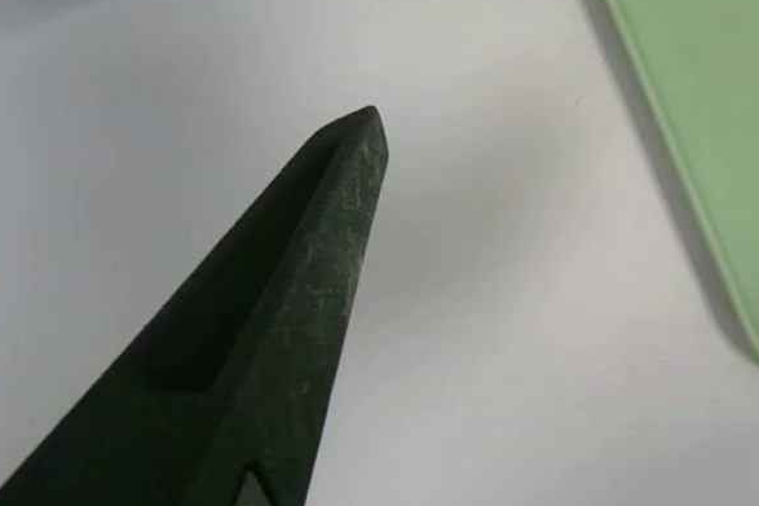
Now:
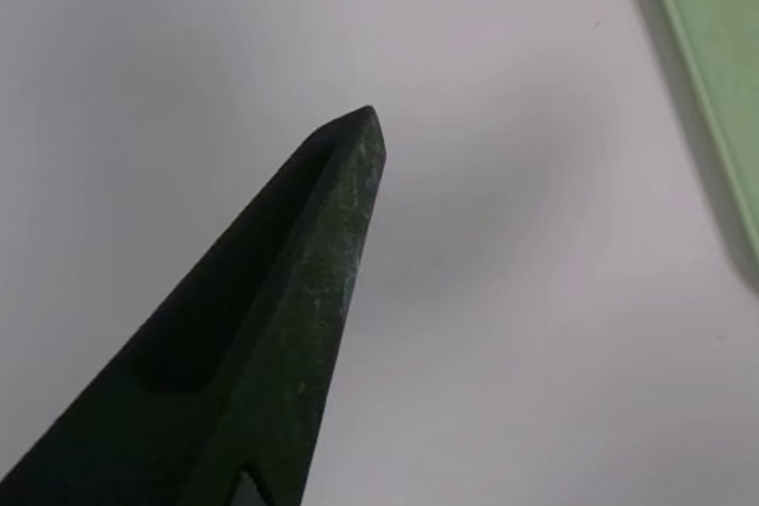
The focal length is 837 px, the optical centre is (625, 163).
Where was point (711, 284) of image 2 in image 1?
[698, 346]
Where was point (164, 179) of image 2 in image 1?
[167, 269]
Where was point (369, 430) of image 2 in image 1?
[375, 502]
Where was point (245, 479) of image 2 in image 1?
on the gripper
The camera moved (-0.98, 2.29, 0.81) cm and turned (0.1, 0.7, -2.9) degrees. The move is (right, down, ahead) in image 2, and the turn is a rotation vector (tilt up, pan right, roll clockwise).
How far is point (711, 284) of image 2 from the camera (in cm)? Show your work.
Same point in image 1: (698, 346)
Lens distortion: small
With the camera's turn undone = (698, 346) rotated by (-0.1, -0.7, 2.9) degrees = (678, 351)
Shift in y = 351 - 284 = 67 px
Pixels from centre = 351 - 163 = 188 px
Depth = (focal length * move down - pixels from centre * move ahead) / shift = (837 * 2.29 - 188 * 0.81) / 67 = (1916.73 - 152.28) / 67 = 1764.45 / 67 = 26.3 cm
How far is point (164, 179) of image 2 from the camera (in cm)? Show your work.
Same point in image 1: (167, 269)
Lens distortion: small
With the camera's turn undone = (167, 269) rotated by (-0.1, -0.7, 2.9) degrees = (149, 247)
Shift in y = 247 - 179 = 68 px
Pixels from centre = 247 - 163 = 84 px
Depth = (focal length * move down - pixels from centre * move ahead) / shift = (837 * 2.29 - 84 * 0.81) / 68 = (1916.73 - 68.04) / 68 = 1848.69 / 68 = 27.2 cm
